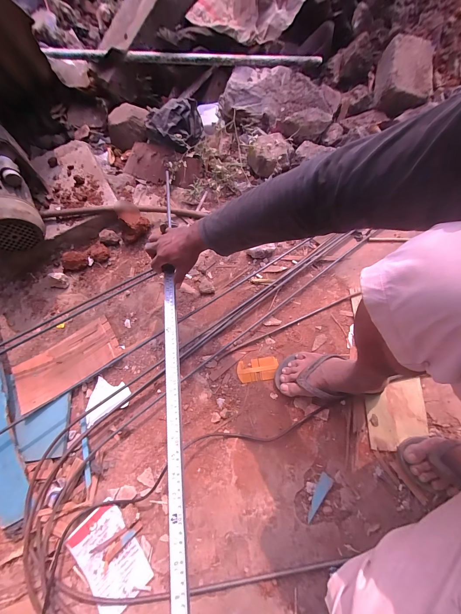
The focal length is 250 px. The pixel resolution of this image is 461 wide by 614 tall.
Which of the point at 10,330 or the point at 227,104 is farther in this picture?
the point at 227,104

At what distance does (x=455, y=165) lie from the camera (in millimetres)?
193

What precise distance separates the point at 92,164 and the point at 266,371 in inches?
32.85

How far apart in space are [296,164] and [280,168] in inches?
2.64

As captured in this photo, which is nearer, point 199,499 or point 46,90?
point 199,499

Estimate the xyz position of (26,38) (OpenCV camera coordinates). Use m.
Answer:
(-0.556, -0.733, 0.669)

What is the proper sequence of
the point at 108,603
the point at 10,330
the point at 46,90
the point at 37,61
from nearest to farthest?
the point at 108,603 < the point at 10,330 < the point at 37,61 < the point at 46,90

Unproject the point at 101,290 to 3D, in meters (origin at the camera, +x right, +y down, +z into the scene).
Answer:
(-0.369, -0.047, 0.701)

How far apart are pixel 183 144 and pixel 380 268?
31.21 inches

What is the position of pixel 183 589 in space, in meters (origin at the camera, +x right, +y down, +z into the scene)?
(-0.062, 0.369, 0.320)

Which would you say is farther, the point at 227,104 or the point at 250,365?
the point at 227,104

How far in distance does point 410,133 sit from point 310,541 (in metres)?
0.676

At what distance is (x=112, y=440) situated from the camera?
573mm

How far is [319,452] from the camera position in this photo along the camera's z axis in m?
0.547

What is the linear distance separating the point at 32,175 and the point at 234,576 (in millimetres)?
1072

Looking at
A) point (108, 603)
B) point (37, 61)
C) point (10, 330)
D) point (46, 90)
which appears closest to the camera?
point (108, 603)

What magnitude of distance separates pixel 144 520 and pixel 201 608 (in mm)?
176

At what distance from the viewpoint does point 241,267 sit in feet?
2.351

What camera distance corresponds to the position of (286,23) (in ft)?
2.597

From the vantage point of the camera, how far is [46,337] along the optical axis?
66.5 cm

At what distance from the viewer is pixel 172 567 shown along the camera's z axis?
0.333m

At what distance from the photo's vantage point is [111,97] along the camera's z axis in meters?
0.910

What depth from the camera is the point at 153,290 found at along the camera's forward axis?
695 mm
